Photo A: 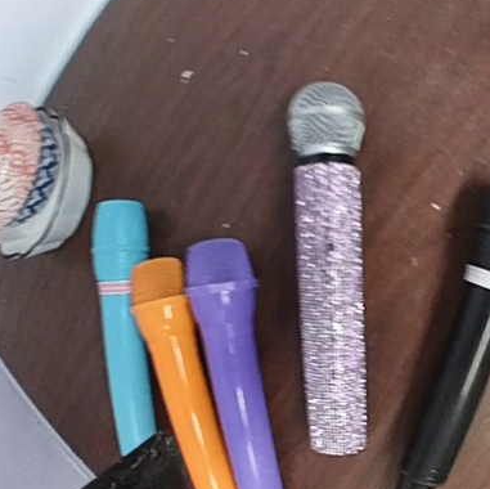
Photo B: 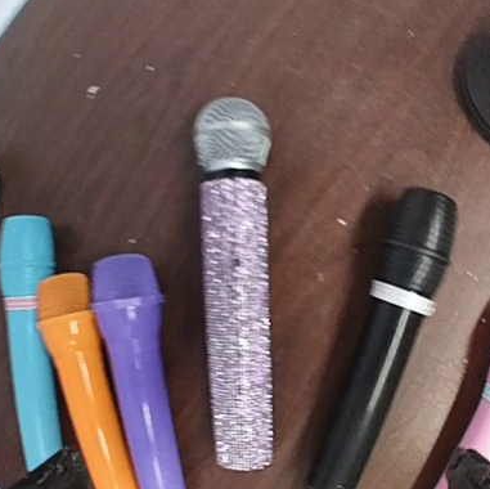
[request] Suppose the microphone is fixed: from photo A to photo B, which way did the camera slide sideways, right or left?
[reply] Right
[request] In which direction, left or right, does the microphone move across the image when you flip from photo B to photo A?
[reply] Right
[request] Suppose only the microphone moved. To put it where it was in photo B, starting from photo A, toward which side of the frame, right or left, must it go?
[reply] Left
